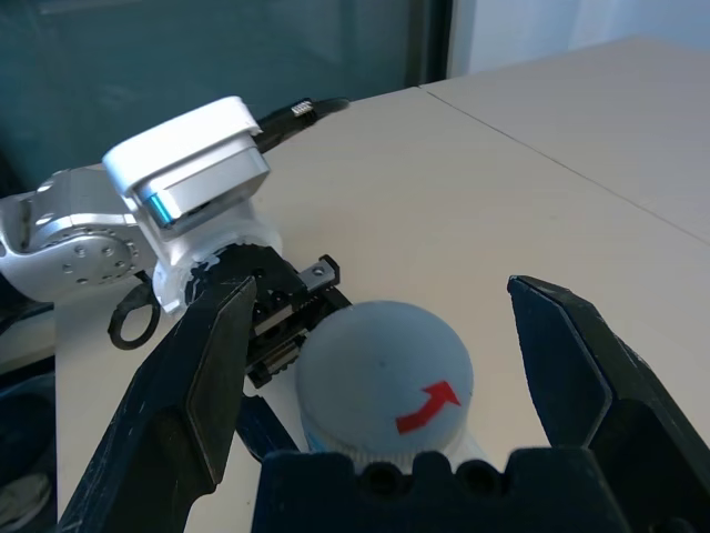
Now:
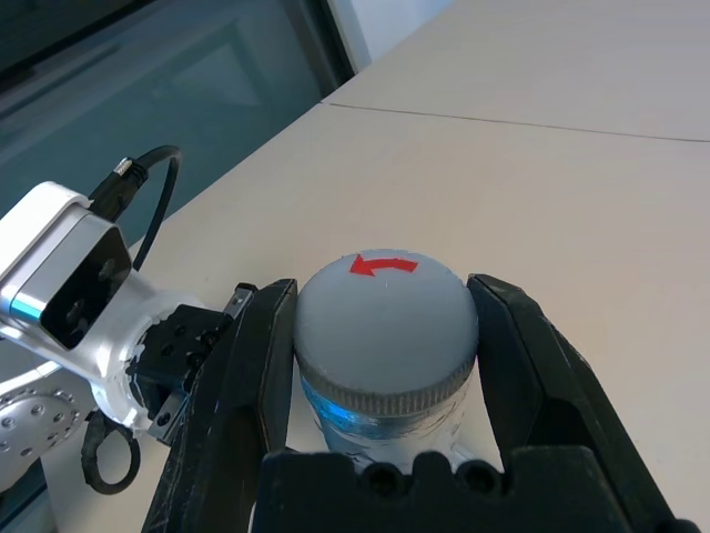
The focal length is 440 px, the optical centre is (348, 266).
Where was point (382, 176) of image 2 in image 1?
[451, 180]
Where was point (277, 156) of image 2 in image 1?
[357, 119]
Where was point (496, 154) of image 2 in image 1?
[565, 207]
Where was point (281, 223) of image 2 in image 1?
[341, 182]
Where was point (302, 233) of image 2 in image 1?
[358, 199]
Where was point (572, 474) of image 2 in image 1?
on the gripper
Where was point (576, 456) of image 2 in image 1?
on the gripper
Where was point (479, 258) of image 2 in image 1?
hidden
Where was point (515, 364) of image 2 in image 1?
on the gripper
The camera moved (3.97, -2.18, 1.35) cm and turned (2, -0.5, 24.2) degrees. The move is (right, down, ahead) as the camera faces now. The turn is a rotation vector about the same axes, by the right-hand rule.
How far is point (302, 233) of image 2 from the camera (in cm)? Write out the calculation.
Match in image 1: (358, 199)
Lens distortion: small
Corrected for the turn = (358, 199) rotated by (-2, 0.5, -24.2) degrees = (337, 215)
Disparity in x = 337 - 302 = 35 px
Pixels from centre = 337 - 348 = -11 px
Depth = (focal length × move right - pixels from centre × move ahead) / disparity = (440 × 3.97 - (-11) × 1.35) / 35 = (1746.8 - (-14.85)) / 35 = 1761.65 / 35 = 50.3 cm
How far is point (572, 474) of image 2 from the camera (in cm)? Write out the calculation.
Match in image 1: it moves with the camera, so can't triangulate
Depth ≈ 6.1 cm
